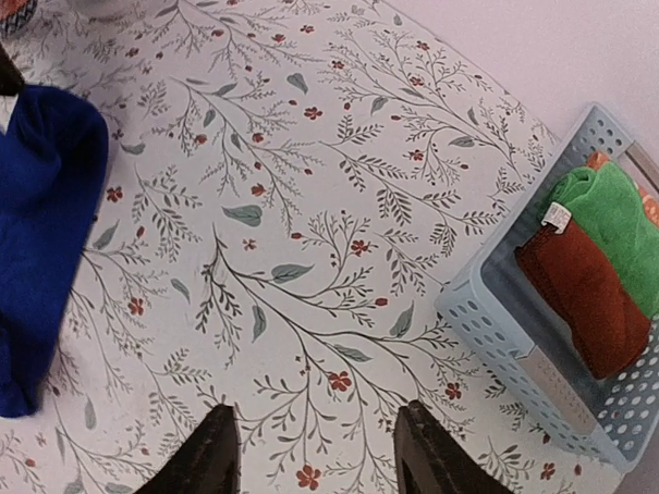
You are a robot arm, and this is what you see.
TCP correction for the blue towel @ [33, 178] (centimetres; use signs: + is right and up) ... -24.3, 1.8
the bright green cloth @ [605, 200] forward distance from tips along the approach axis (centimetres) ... 17.3
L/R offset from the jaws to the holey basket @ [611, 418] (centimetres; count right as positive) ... 25.2
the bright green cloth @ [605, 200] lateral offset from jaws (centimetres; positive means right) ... 25.0
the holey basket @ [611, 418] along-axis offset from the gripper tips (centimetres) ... 6.3
